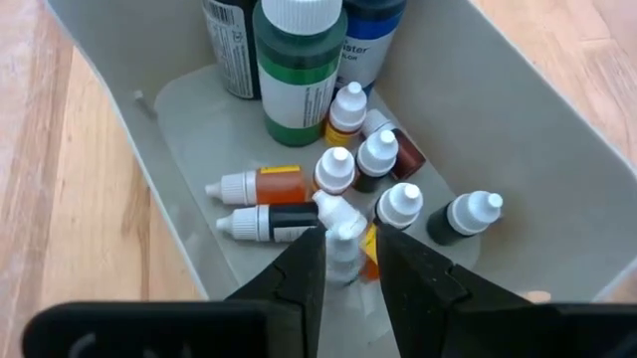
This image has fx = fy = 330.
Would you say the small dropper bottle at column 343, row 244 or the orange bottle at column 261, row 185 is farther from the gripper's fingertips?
the orange bottle
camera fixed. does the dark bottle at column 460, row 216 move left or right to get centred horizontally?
left
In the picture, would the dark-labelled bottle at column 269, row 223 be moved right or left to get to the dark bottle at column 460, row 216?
right
